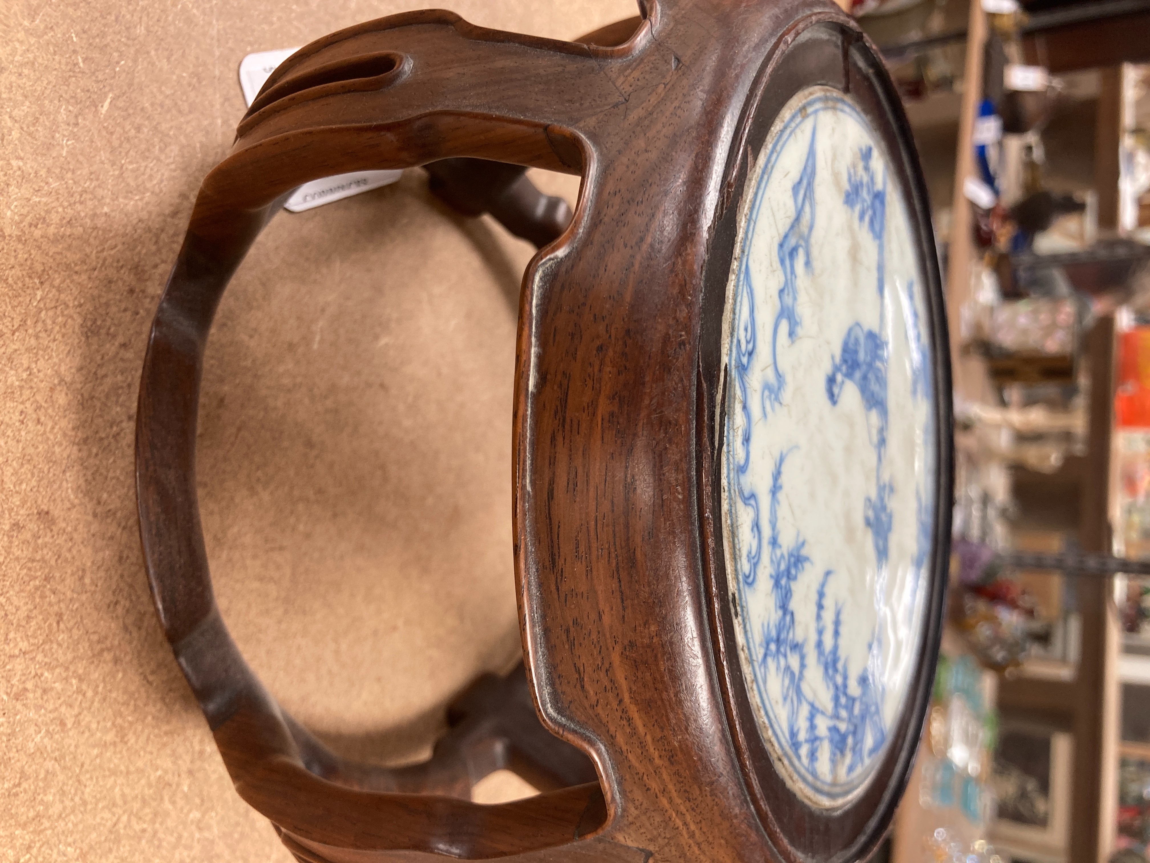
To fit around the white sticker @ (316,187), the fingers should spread 3.1 cm.
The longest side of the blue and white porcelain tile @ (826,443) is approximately 14.6 cm.
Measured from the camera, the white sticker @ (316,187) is 30.4 cm away.
